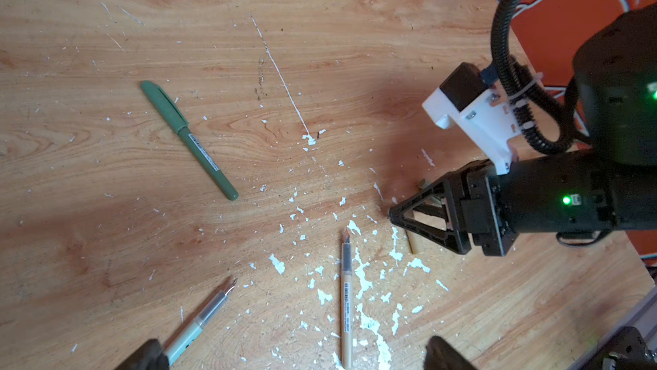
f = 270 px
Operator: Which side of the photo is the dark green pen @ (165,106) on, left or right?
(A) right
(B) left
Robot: (B)
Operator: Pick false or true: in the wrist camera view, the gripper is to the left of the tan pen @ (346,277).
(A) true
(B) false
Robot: (A)
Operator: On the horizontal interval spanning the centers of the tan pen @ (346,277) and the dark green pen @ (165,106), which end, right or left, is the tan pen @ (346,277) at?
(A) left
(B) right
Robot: (B)
